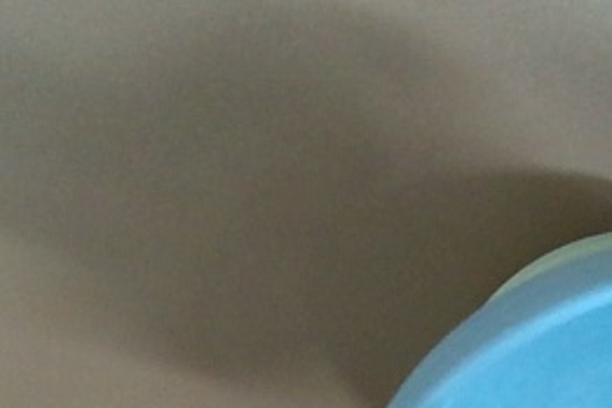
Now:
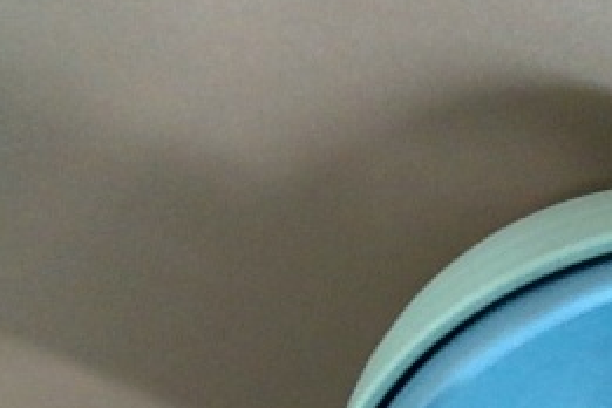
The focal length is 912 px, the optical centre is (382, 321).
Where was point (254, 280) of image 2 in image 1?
[371, 307]
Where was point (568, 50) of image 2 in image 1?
[559, 150]
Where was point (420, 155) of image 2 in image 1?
[473, 221]
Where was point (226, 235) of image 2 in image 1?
[353, 281]
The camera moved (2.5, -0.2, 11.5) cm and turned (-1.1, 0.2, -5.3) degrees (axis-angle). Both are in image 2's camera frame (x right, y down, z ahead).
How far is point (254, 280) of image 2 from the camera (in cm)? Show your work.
Match in image 1: (371, 307)
Lens distortion: small
Without the rotation = (371, 307) rotated by (1.1, -0.2, 5.3) degrees = (370, 288)
Shift in x = 370 − 254 = 116 px
Pixels from centre = 370 − 382 = -12 px
Depth = (focal length × move right − pixels from centre × move ahead) ÷ shift = (912 × 2.5 − (-12) × 11.5) ÷ 116 = (2280 − (-138)) ÷ 116 = 2418 ÷ 116 = 20.8 cm
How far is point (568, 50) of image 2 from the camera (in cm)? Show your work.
Match in image 1: (559, 150)
Lens distortion: small
Without the rotation = (559, 150) rotated by (1.1, -0.2, 5.3) degrees = (572, 149)
Shift in y = 149 − 50 = 99 px
Pixels from centre = 149 − 321 = -172 px
Depth = (focal length × move down − pixels from centre × move ahead) ÷ shift = (912 × (-0.2) − (-172) × 11.5) ÷ 99 = (-182.4 − (-1978)) ÷ 99 = 1795.6 ÷ 99 = 18.1 cm
